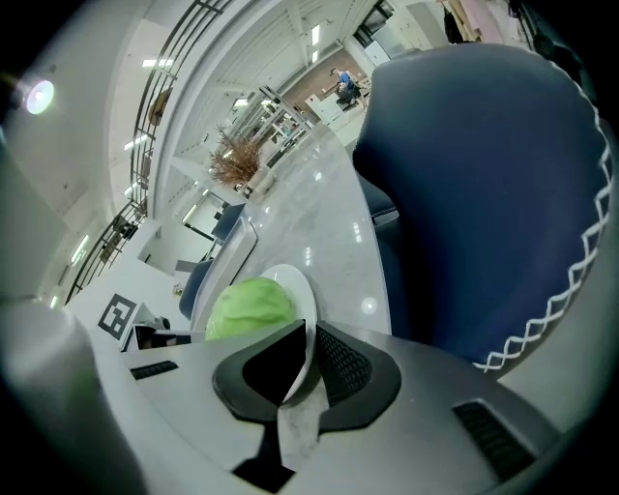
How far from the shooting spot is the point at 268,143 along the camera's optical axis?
214.5 centimetres

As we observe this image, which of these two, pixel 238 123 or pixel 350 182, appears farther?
pixel 238 123

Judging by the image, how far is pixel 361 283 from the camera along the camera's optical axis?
10.7 cm

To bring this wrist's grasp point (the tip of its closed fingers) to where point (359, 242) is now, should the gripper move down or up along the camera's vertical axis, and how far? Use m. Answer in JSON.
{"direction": "up", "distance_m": 0.061}

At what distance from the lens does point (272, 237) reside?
0.888 ft

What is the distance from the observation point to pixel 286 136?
209.1 centimetres

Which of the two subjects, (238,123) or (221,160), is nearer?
(221,160)

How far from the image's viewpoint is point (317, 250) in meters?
0.161

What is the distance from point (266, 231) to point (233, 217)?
0.737 m

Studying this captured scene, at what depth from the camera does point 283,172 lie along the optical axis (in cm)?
51.9

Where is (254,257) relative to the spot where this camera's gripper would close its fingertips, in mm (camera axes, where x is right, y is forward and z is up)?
(-105, 179, 40)

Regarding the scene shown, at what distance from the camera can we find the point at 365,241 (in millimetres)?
123

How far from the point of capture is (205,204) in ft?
18.767

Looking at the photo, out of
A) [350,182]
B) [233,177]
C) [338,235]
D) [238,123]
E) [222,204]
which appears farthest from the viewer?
[222,204]

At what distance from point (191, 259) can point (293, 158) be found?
6.003 metres

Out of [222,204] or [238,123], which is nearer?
[238,123]

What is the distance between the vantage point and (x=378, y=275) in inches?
3.97

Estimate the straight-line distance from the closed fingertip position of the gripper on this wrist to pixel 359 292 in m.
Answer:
0.049

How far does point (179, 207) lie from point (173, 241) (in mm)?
1294

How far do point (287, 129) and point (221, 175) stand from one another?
2.470 m

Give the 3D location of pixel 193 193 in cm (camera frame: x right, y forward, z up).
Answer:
(-475.3, 482.6, 235.8)

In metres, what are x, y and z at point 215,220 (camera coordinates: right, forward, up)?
(-4.354, 5.946, 1.401)

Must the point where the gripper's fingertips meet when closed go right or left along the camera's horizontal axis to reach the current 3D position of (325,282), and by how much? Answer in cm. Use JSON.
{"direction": "right", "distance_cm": 2.1}

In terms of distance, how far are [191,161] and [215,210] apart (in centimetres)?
431.8

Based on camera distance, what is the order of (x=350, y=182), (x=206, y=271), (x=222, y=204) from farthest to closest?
(x=222, y=204)
(x=206, y=271)
(x=350, y=182)

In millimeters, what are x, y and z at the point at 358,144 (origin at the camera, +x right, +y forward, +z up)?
(108, 278, 241)
